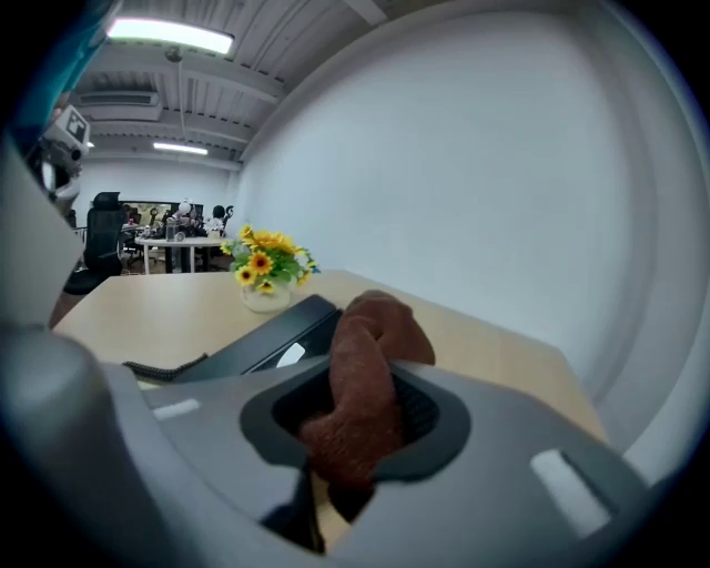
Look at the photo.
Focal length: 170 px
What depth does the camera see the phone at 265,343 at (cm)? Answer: approximately 14.5 centimetres
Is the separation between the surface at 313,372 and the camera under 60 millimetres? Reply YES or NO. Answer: NO
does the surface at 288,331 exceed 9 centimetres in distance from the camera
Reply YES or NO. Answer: YES
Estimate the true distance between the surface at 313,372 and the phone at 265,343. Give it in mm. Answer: approximately 91 millimetres
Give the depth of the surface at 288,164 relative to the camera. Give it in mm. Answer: approximately 1448 millimetres
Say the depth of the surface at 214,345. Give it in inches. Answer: approximately 7.7 inches
